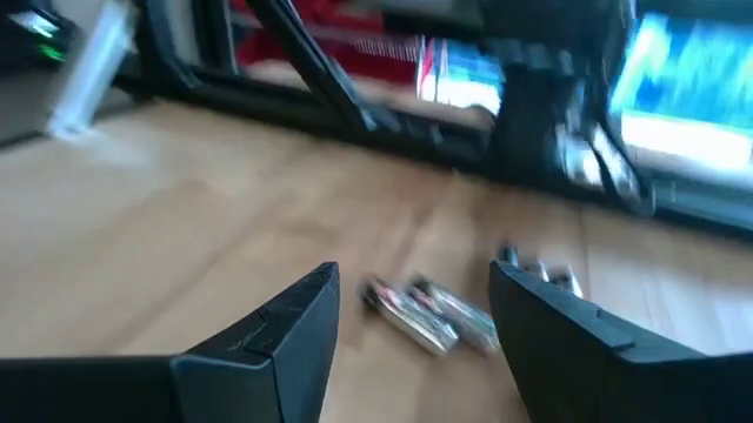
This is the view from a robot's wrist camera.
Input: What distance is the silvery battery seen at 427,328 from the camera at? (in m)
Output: Approximately 0.170m
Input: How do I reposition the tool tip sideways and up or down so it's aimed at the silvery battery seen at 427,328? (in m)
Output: 0.009m right, then 0.053m down
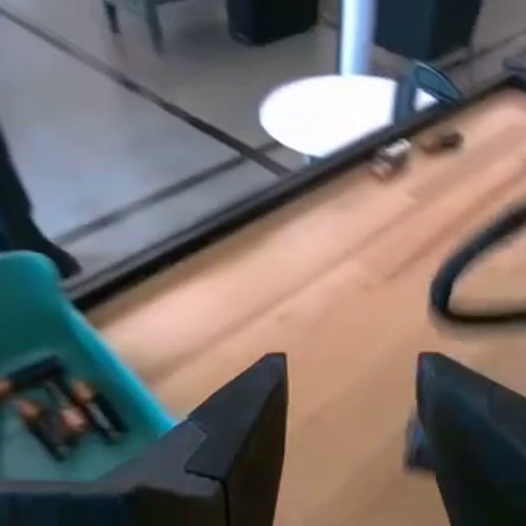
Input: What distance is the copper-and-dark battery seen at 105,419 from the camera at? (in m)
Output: Approximately 0.307m
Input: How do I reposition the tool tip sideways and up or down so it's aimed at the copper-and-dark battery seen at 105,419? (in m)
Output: 0.136m left, then 0.123m down
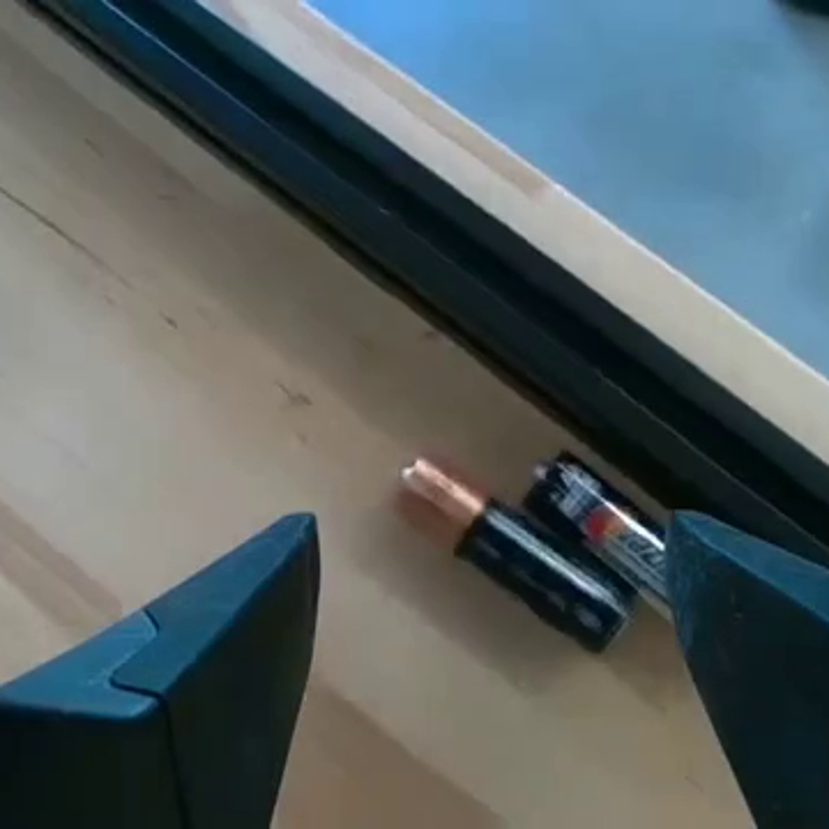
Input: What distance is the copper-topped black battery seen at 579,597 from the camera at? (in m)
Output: Approximately 0.136m
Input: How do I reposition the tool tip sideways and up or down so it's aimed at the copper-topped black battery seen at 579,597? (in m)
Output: 0.016m right, then 0.024m down
